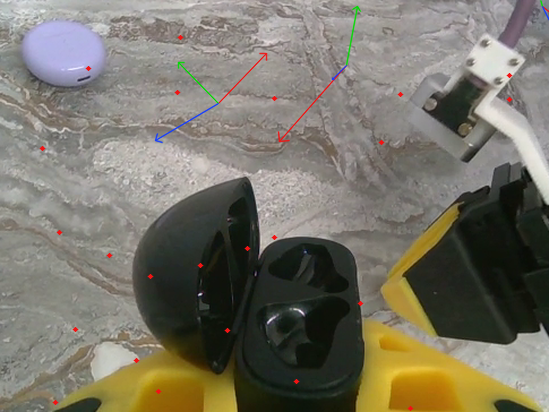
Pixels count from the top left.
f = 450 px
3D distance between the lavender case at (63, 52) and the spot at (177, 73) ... 76 mm
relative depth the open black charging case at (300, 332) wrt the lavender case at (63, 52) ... -200 mm
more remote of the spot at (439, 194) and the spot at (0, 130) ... the spot at (439, 194)
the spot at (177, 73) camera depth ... 323 mm
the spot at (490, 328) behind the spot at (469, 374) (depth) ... 138 mm
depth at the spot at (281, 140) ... 320 mm
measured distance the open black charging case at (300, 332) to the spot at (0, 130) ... 255 mm
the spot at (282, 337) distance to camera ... 78 mm
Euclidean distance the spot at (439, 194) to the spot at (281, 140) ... 130 mm
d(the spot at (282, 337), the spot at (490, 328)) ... 166 mm
